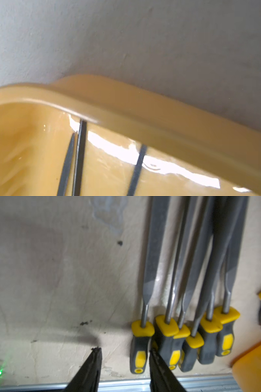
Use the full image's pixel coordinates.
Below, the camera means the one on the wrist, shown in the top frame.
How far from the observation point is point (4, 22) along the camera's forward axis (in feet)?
0.482

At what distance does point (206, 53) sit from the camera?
0.132 m

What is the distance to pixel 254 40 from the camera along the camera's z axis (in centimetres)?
12.7

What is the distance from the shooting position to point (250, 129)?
0.442 ft

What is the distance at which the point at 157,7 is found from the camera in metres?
0.129

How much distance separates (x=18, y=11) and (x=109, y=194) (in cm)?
11.8

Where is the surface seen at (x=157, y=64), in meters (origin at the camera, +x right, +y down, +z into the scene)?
(0.012, -0.016, 0.137)

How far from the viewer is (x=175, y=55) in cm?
13.4

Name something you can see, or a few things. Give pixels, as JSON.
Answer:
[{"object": "storage box", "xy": [192, 132]}]

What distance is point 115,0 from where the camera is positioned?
0.131m

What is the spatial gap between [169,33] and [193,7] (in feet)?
0.047

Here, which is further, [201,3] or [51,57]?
[51,57]

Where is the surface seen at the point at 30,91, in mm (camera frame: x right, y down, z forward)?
(-33, -2, 80)

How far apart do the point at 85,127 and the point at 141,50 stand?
0.170ft

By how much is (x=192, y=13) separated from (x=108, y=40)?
41 mm

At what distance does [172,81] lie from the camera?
13.8cm
